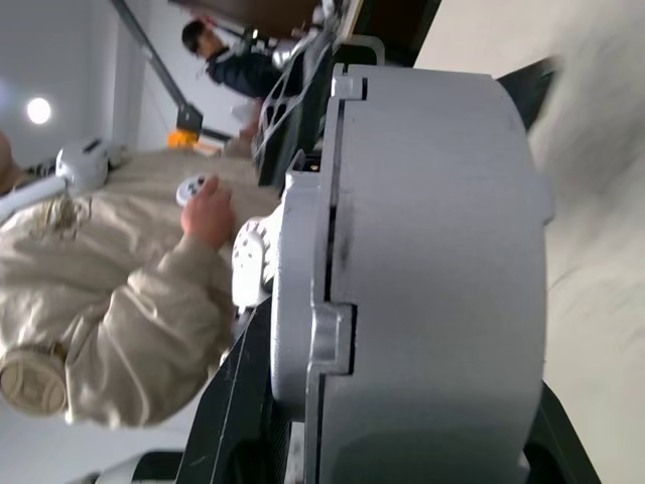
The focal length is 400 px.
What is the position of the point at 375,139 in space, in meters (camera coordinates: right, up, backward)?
(0.008, 0.016, -0.061)

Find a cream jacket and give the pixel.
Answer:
[96, 293]

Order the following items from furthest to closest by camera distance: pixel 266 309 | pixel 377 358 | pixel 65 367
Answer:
pixel 65 367, pixel 266 309, pixel 377 358

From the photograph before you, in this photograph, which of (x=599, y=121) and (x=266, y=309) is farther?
(x=599, y=121)

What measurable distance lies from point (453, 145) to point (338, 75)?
0.025 meters

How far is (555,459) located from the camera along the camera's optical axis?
6.0 centimetres

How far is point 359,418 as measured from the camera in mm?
56

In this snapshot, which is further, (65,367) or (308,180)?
(65,367)

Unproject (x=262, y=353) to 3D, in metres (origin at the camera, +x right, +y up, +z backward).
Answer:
(-0.010, -0.020, -0.070)

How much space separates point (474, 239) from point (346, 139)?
0.95 inches

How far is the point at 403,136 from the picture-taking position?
0.061 metres

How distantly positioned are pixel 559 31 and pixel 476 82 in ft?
0.864

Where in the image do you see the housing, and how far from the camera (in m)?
(423, 262), 0.055 m

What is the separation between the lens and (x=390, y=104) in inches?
2.56

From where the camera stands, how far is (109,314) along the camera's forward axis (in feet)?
1.675

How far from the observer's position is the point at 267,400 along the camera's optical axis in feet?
0.209

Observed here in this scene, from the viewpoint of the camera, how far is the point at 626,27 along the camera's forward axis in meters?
0.214

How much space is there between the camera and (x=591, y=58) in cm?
23.1
